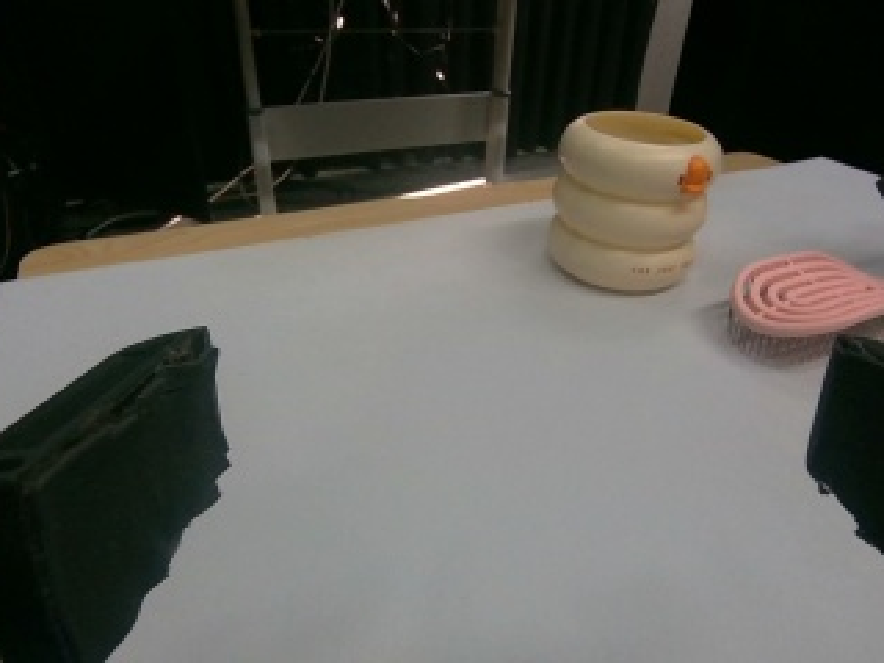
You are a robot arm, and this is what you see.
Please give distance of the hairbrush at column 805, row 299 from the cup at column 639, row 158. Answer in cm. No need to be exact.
Best guess: 13 centimetres.

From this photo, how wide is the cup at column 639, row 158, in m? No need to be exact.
Something like 0.10 metres.

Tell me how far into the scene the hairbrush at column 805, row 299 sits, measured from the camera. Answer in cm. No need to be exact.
Roughly 35 centimetres.

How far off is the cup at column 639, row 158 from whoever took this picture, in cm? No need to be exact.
That's 35 centimetres.

